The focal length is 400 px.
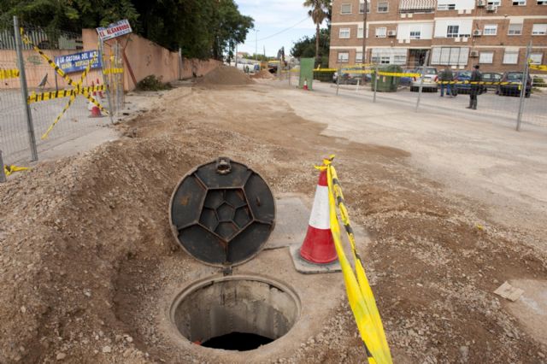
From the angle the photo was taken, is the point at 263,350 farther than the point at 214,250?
No

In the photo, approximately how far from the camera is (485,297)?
3.35m

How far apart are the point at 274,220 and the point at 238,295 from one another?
81cm

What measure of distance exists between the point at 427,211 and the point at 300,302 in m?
2.41

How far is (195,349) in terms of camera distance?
2.84 meters

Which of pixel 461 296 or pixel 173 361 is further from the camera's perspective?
pixel 461 296

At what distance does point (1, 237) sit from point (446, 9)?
47.9 m

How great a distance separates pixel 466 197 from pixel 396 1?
152 feet

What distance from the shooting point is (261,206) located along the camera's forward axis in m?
4.07

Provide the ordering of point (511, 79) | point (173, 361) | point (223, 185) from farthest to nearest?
point (511, 79) → point (223, 185) → point (173, 361)

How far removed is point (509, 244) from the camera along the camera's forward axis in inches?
166

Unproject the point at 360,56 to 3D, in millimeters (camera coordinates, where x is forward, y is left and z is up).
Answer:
(48219, -10567, 15252)

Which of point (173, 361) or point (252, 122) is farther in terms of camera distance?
point (252, 122)

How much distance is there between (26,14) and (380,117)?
1428cm

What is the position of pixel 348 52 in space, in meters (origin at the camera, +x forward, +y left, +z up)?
(49.16, -9.29, 16.08)

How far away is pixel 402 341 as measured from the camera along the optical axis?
9.24 feet

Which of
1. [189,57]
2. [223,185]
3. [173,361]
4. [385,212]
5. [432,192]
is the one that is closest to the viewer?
[173,361]

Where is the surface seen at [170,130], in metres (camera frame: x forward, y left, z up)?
(8.41, 2.19, 1.10)

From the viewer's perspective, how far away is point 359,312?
6.53ft

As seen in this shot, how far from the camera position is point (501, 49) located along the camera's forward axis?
40.9 meters

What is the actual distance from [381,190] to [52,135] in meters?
6.53

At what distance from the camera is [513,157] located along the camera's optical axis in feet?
27.4

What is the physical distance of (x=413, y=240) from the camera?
13.9 feet
